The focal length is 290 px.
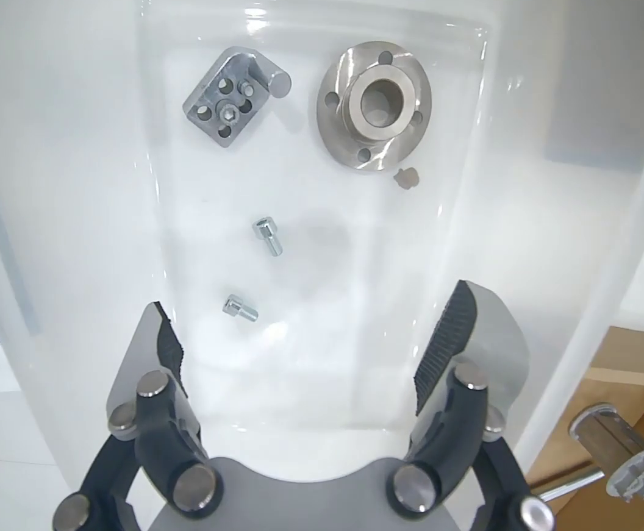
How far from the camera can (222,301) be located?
19.0cm

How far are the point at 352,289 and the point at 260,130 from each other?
10.8 cm

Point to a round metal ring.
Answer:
(374, 105)

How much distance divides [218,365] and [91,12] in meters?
0.215

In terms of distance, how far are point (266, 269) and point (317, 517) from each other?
14.3cm

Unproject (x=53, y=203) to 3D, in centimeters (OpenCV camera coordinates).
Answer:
(-15.3, -3.5, 15.8)

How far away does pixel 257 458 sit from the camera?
0.251m

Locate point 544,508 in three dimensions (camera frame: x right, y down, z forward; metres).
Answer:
(0.051, 0.055, 0.061)

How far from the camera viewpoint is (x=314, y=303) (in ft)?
0.639

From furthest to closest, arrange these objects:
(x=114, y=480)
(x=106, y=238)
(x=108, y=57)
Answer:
1. (x=106, y=238)
2. (x=108, y=57)
3. (x=114, y=480)

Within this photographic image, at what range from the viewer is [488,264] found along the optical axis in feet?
0.618

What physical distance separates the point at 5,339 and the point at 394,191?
278 millimetres

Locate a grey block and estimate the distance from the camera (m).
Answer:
(235,95), 0.139 m

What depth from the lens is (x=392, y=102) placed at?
14.0cm

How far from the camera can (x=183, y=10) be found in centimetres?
13.1

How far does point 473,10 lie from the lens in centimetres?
14.0

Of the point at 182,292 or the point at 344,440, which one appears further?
the point at 344,440

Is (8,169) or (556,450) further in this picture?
(556,450)

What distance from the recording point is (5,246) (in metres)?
0.164
